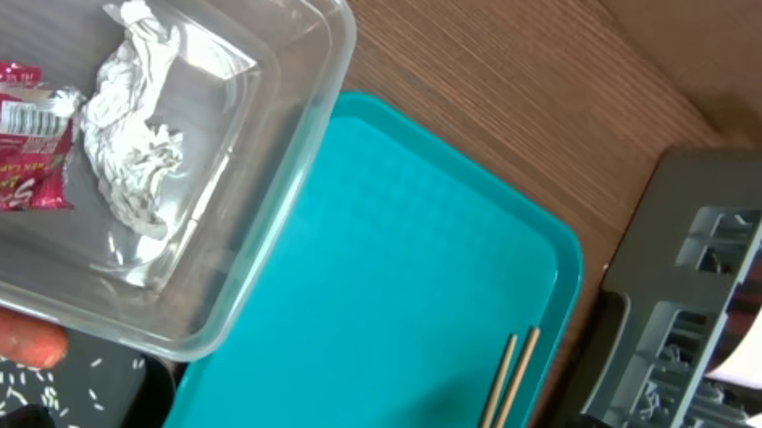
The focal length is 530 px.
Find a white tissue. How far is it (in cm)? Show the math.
Location: (133, 149)
Endpoints: (132, 2), (132, 228)
Apparent size = 228 - 2 = 226 px
Real size ≈ 11.8 cm
Distance from the camera = focal length · real size / apparent size = 530 · 11.8 / 226 = 27.7 cm
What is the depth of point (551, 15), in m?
0.437
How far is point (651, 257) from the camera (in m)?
0.477
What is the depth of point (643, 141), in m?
0.505
